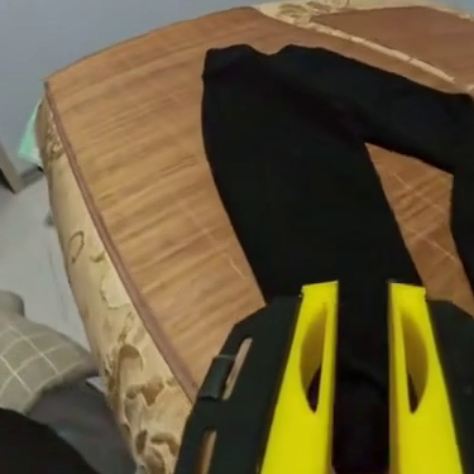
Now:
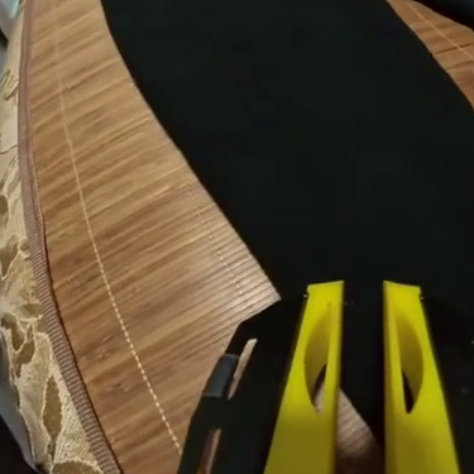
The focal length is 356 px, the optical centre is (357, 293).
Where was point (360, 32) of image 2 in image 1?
[369, 206]
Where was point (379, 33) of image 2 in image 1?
[382, 204]
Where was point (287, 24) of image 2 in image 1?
[319, 205]
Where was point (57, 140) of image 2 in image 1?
[172, 302]
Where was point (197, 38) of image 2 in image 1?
[259, 220]
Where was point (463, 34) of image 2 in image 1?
[434, 190]
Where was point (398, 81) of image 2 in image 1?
[403, 241]
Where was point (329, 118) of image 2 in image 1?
[368, 276]
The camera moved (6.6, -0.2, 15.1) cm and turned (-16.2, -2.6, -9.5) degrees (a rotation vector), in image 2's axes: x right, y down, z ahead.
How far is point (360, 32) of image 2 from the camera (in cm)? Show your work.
In image 1: (369, 206)
Lens distortion: too large to triangulate
Depth by eye ≈ 28.1 cm
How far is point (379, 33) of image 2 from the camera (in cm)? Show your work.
In image 1: (382, 204)
Lens distortion: too large to triangulate
Depth by eye ≈ 28.3 cm
